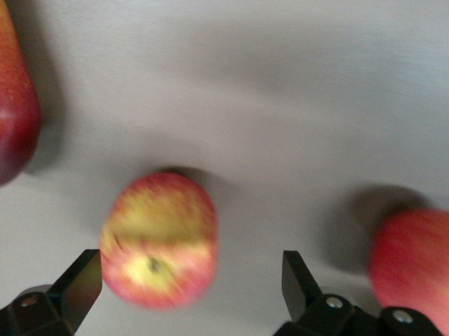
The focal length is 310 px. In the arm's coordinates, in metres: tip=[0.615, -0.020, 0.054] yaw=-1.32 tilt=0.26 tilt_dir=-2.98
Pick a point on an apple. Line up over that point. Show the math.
Apple: at (159, 251)
Going straight down, the gripper lands at: (191, 266)
Offset right in the image ≈ -0.015 m
Offset up in the image ≈ 0.012 m
Image right, in the arm's axes = (cos(yaw), sin(yaw)) = (cos(-1.32), sin(-1.32)) = (0.248, -0.969)
Image up, in the arm's axes = (-sin(yaw), cos(yaw)) = (0.969, 0.248)
Move = offset right * image right + offset up * image up = -0.015 * (0.248, -0.969) + 0.012 * (0.969, 0.248) = (0.008, 0.018) m
Target = tip + move = (0.615, -0.020) + (0.008, 0.018) = (0.623, -0.002) m
Distance to move = sqrt(0.008^2 + 0.018^2) = 0.01970 m
Lined up before moving (within 0.02 m)? 0.01970 < 0.02, so yes
